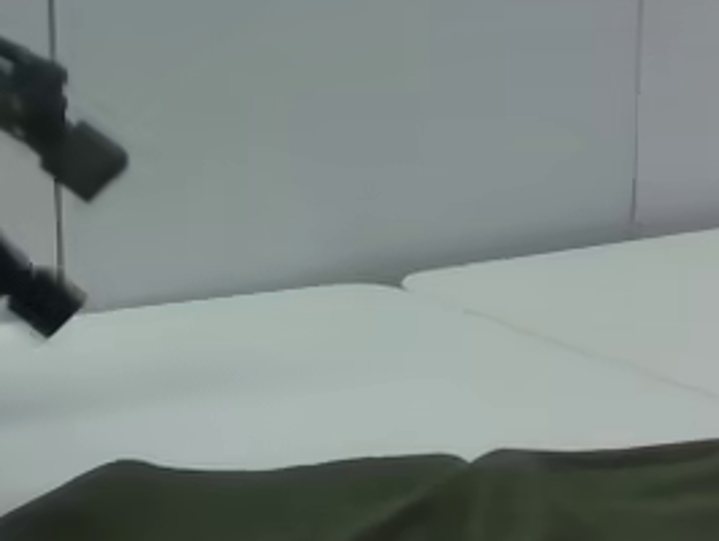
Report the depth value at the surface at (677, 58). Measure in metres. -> 1.077 metres
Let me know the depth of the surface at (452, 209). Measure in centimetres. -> 101.0 centimetres
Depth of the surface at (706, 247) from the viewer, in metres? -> 1.049 metres
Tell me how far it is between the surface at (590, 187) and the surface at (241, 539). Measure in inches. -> 22.4 inches
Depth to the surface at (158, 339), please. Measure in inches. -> 32.8 inches
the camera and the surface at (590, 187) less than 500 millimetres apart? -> No
